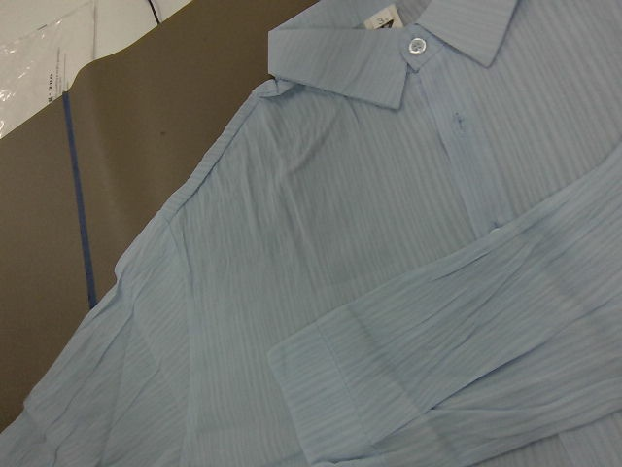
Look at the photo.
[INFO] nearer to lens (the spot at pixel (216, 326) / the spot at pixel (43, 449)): The spot at pixel (216, 326).
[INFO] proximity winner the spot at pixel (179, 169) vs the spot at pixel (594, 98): The spot at pixel (594, 98).
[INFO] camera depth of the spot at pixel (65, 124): 49cm.
